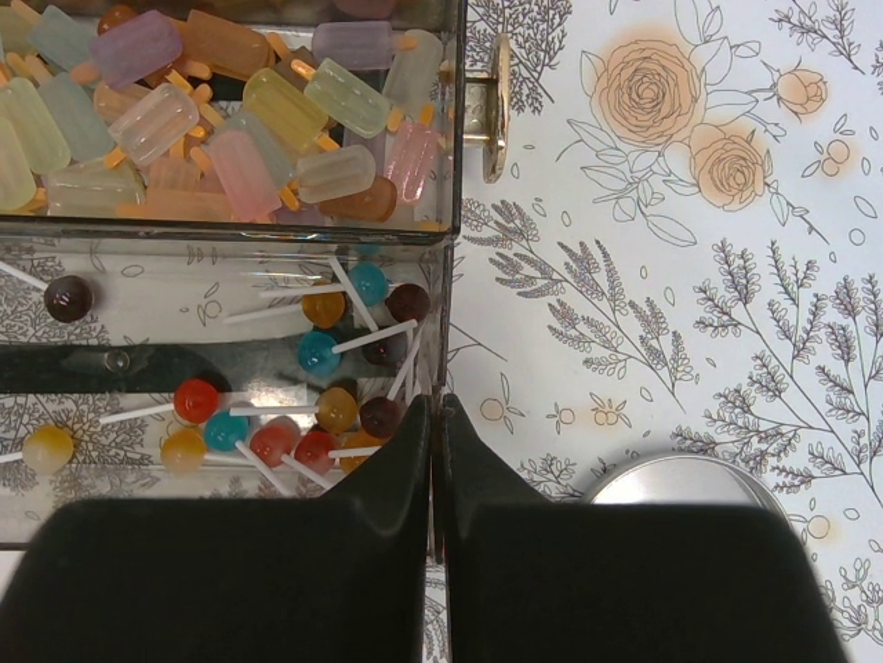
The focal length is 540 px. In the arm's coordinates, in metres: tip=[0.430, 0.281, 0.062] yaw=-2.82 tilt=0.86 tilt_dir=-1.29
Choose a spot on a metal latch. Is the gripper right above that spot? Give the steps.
Metal latch: at (486, 130)
Spot straight below the gripper: (433, 392)
Error right in the picture: about 0.016 m
Error up in the picture: about 0.083 m
Picture right, in the arm's axes = (cos(yaw), sin(yaw)) = (cos(-2.82), sin(-2.82)) = (-0.949, -0.316)
Picture up, in the arm's axes = (-sin(yaw), cos(yaw)) = (0.316, -0.949)
Move = error right * picture right + error up * picture up = 0.016 * (-0.949, -0.316) + 0.083 * (0.316, -0.949) = (0.011, -0.084) m
New position = tip + move = (0.430, 0.281) + (0.011, -0.084) = (0.441, 0.197) m
Length of the move = sqrt(0.011^2 + (-0.084)^2) = 0.085 m
Lined up (within 0.02 m)? 0.085 >= 0.02, so no
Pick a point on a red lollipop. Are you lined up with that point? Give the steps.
Red lollipop: at (195, 397)
Spot straight below the gripper: (433, 392)
Error right in the picture: about -0.081 m
Error up in the picture: about -0.002 m
Picture right, in the arm's axes = (cos(yaw), sin(yaw)) = (cos(-2.82), sin(-2.82)) = (-0.949, -0.316)
Picture up, in the arm's axes = (-sin(yaw), cos(yaw)) = (0.316, -0.949)
Move = error right * picture right + error up * picture up = -0.081 * (-0.949, -0.316) + (-0.002) * (0.316, -0.949) = (0.076, 0.027) m
New position = tip + move = (0.430, 0.281) + (0.076, 0.027) = (0.506, 0.308) m
Length of the move = sqrt(0.076^2 + 0.027^2) = 0.081 m
Lined up (within 0.02 m)? 0.081 >= 0.02, so no
